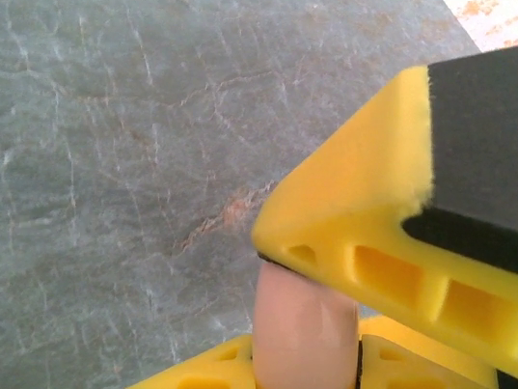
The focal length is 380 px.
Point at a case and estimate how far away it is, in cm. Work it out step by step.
Position in the image: (301, 323)
Edge pixels: (253, 349), (357, 353)
Size in the image = sqrt((357 - 253)**2 + (353 - 349)**2) = 104 px
True size ~ 1.8 cm
Depth = focal length * true size / size in the image = 380 * 1.8 / 104 = 6.6 cm
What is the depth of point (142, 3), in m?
0.151
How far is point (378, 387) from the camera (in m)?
0.066
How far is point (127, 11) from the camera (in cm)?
14.6
